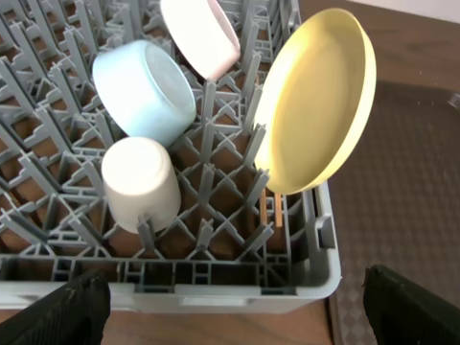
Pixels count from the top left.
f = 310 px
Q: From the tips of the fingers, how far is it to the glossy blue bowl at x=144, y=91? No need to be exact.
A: 24 centimeters
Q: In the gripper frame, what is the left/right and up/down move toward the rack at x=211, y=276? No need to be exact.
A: 2 centimeters left; 17 centimeters down
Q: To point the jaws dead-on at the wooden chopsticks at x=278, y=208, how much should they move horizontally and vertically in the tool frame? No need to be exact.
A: 5 centimeters right; 13 centimeters down
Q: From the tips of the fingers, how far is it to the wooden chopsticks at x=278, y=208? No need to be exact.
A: 27 centimeters
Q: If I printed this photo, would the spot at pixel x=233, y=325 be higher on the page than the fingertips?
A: no
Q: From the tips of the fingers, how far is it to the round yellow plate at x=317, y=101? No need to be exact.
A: 27 centimeters
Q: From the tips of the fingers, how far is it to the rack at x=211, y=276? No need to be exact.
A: 25 centimeters
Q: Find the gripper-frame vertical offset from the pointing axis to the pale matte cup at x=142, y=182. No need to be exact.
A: 5 centimeters down
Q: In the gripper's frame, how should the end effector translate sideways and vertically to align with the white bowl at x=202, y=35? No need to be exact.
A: 3 centimeters left; 6 centimeters up
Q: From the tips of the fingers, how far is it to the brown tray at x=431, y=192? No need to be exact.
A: 43 centimeters
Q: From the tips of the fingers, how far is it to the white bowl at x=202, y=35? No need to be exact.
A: 33 centimeters
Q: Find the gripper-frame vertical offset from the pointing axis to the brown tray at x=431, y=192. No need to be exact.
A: 14 centimeters down
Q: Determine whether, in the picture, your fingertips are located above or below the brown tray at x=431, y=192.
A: below
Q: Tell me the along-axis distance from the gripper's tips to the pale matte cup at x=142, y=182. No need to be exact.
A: 16 centimeters
